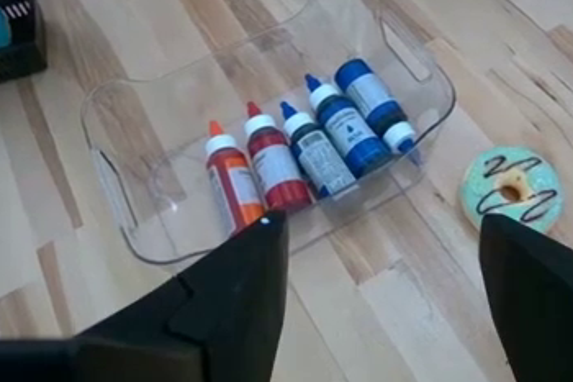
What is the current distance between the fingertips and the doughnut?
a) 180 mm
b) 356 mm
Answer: b
